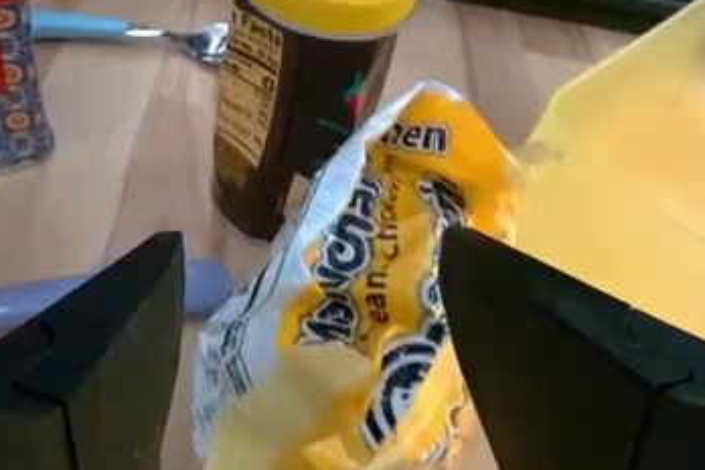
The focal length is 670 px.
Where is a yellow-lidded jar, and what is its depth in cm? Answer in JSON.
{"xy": [300, 57], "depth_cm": 17.3}
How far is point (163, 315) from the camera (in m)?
0.089
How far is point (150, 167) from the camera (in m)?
0.249
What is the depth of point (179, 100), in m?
0.275
